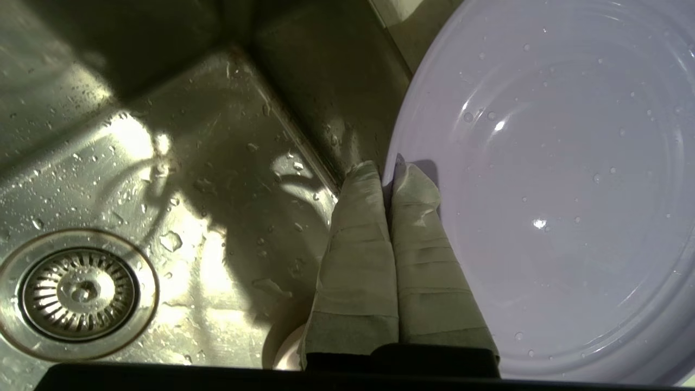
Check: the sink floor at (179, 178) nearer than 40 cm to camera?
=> Yep.
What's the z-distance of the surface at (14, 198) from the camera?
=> 27.9 cm.
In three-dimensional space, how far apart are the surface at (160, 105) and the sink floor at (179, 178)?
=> 6.5 cm.
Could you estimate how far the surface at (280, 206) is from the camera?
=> 33.6 cm.
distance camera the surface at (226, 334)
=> 34.1 cm.
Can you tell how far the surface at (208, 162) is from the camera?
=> 31.6 cm.
